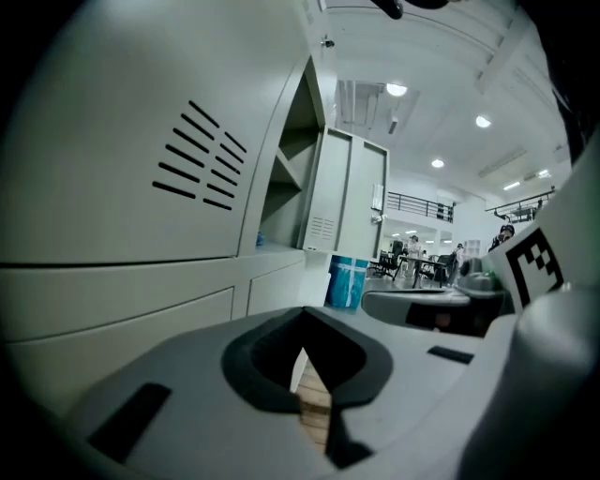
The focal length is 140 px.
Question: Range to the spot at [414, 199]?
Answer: Seen from the camera, the spot at [414, 199] lies at a depth of 192.8 inches.

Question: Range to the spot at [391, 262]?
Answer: Seen from the camera, the spot at [391, 262] lies at a depth of 158.2 inches.

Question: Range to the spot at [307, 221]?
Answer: Seen from the camera, the spot at [307, 221] lies at a depth of 16.2 inches.

